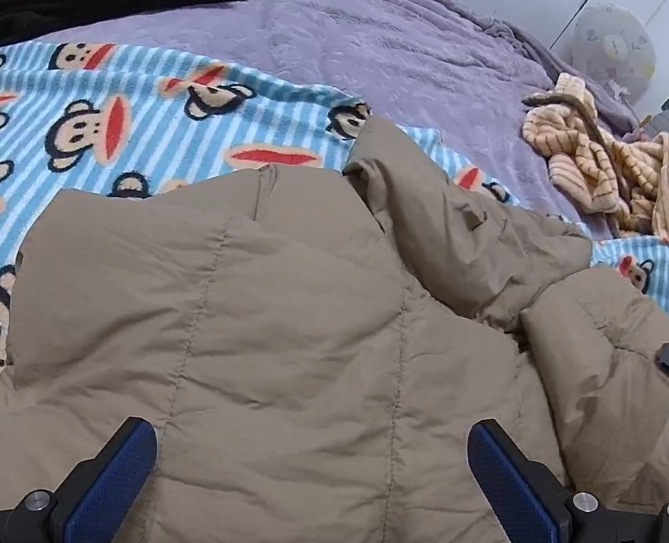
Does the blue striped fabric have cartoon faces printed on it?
Yes, it has cartoon monkey-like faces with red mouths on it.
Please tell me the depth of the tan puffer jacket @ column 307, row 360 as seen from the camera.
approx. 16.0cm
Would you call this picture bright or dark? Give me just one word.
Bright
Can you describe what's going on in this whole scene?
A quilted tan garment is spread out in front of a gripper, whose two dark-edged blue fingers reach in from the bottom. Beneath it is a blue and white striped cloth with a cartoon print, lying on a soft purple cover. A bunched-up cream and brown striped fabric sits off to the right, near a pale rounded object in the corner.
